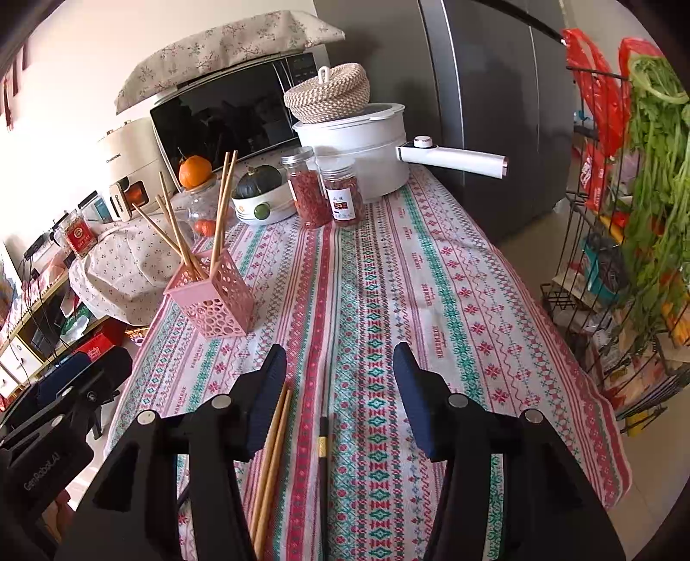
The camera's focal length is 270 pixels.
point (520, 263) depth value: 75.2 cm
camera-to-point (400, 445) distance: 20.0 cm
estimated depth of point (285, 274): 42.5 cm
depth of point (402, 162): 50.5 cm
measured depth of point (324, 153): 46.7 cm
